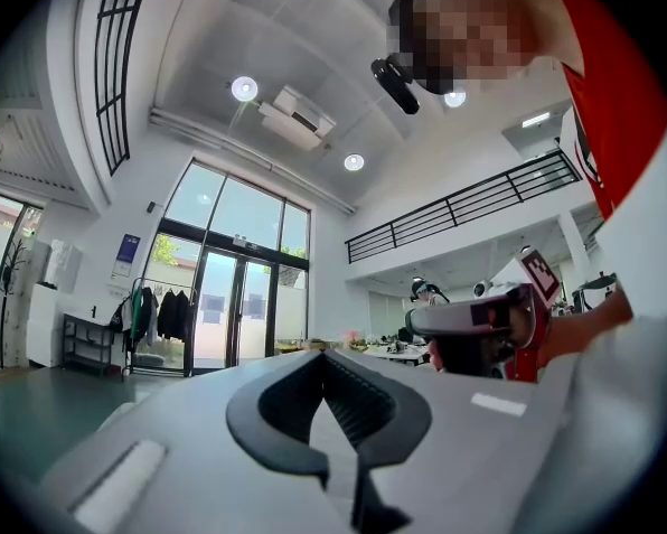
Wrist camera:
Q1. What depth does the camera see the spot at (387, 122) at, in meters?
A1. approximately 3.745 meters

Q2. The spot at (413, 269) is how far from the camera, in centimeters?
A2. approximately 453.8 centimeters

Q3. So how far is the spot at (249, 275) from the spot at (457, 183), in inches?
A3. approximately 204.9 inches

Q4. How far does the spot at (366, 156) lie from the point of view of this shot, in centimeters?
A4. approximately 472.6 centimeters

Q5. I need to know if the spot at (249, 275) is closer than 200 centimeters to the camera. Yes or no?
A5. no

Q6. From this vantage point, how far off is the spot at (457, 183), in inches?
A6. approximately 130.1 inches

